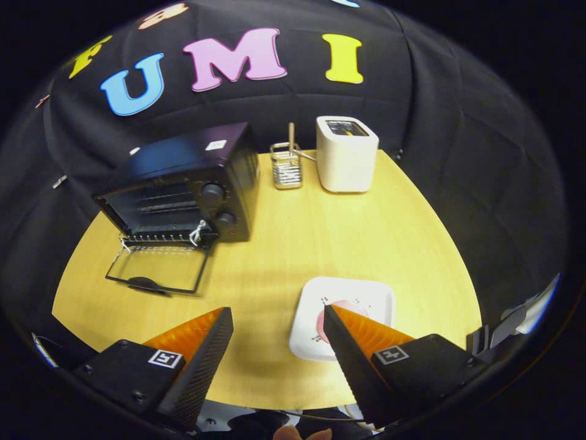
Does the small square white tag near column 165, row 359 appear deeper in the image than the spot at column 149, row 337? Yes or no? no
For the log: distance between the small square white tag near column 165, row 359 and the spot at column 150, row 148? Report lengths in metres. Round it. about 0.51 m
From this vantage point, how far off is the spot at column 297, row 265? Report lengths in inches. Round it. about 14 in
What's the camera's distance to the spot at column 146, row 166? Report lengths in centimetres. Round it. about 29 cm
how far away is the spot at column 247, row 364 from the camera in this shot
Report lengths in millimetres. about 215 mm
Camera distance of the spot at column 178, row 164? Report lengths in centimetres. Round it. about 27 cm
